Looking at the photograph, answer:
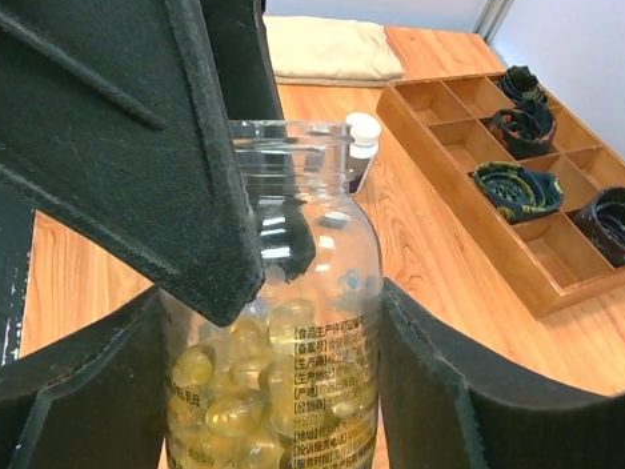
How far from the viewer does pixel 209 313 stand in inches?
3.53

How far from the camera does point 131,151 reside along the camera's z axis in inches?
3.40

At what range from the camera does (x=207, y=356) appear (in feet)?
0.33

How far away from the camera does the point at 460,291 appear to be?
54.8 centimetres

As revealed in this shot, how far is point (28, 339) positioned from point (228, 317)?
389mm

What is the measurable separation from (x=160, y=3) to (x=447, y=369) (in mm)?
75

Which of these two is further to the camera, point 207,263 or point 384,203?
point 384,203

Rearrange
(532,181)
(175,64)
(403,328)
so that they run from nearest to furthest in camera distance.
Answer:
(175,64)
(403,328)
(532,181)

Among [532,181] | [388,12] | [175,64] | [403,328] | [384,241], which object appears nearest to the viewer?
[175,64]

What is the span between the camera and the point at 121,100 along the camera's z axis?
8.5 centimetres

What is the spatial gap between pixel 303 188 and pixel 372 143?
18.08 inches

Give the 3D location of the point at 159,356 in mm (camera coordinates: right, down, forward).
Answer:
(-35, 28, 119)

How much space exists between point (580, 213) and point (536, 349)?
173 millimetres

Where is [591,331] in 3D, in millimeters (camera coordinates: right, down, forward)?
(295, 102, 556)

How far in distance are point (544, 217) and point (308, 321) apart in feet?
1.79

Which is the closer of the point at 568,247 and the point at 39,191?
the point at 39,191

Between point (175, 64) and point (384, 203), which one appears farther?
point (384, 203)

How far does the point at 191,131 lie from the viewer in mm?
85

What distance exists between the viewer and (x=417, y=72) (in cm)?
81.2

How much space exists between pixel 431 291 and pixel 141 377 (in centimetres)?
46.2

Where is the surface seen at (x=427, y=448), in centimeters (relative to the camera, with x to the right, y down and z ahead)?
(1.9, 3.5, 8.6)

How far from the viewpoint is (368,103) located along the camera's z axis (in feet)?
2.38

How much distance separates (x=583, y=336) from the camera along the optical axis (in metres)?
0.55
